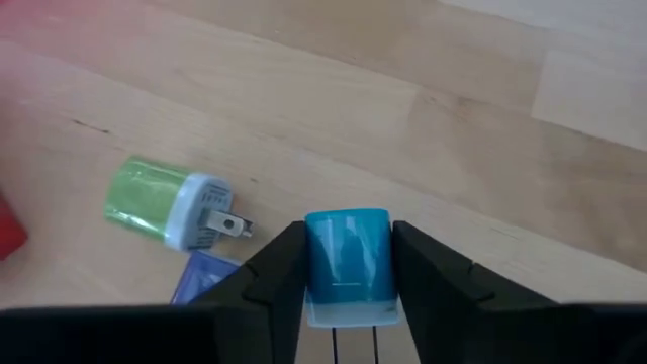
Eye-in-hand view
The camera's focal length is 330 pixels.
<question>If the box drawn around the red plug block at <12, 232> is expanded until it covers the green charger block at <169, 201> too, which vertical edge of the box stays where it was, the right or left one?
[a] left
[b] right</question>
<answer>[a]</answer>
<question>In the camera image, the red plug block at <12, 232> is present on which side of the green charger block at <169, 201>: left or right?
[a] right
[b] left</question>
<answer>[b]</answer>
